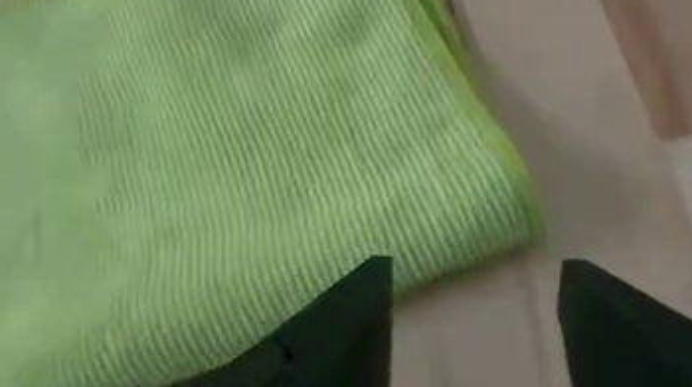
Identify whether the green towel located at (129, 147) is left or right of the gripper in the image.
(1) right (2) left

(2)

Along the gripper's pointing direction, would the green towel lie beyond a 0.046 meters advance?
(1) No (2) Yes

(2)

